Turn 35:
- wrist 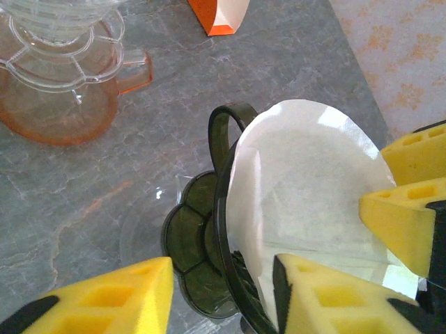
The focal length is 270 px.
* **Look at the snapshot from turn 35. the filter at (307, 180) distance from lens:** 14.6 centimetres.
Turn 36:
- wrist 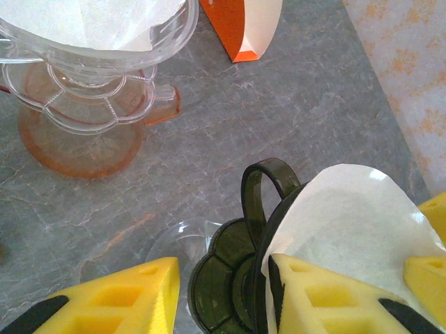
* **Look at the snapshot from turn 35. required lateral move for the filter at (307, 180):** Right.
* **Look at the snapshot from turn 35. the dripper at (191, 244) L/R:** Left.
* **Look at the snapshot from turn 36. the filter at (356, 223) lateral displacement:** 6.6 centimetres to the right.
